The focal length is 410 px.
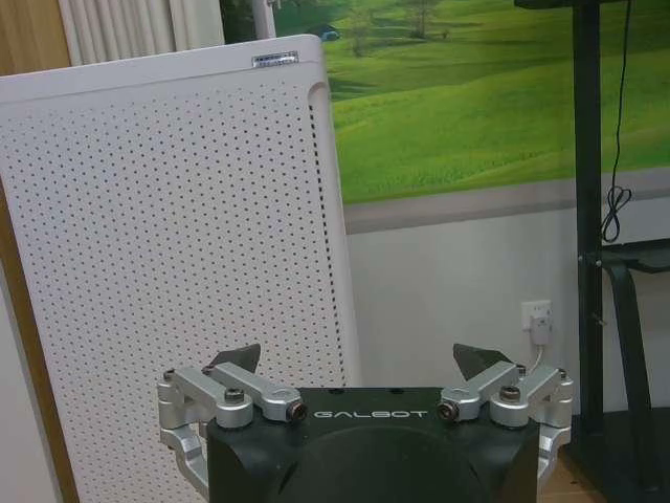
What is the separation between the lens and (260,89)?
0.63 metres

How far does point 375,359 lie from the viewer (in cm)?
125.4

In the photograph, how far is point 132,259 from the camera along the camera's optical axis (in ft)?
2.24

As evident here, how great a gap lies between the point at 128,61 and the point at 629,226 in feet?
4.18

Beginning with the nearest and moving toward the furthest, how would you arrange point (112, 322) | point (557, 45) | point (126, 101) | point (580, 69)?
point (126, 101)
point (112, 322)
point (580, 69)
point (557, 45)

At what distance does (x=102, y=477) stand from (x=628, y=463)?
46.32 inches

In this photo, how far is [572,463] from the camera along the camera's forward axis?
1.13m

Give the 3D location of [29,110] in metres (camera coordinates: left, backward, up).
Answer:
(0.484, -0.645, 0.233)

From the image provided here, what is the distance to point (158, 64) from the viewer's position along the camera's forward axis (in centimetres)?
62.5

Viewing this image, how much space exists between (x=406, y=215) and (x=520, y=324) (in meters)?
0.47

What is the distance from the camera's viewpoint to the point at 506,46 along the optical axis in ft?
3.55

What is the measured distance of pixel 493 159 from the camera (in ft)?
3.72

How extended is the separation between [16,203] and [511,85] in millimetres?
1144

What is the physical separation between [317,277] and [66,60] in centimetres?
83.9

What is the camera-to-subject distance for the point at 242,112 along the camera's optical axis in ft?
2.08

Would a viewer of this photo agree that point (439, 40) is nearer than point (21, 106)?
No

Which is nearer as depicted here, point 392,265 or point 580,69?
point 580,69

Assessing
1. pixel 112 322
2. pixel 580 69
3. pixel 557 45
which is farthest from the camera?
pixel 557 45

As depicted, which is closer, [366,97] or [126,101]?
[126,101]

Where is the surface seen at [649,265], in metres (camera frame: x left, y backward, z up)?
(-0.673, -0.881, -0.016)

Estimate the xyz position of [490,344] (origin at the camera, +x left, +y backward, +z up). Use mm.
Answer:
(-458, -1228, -257)

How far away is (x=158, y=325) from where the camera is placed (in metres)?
0.70

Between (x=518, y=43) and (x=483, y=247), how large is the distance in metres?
0.55
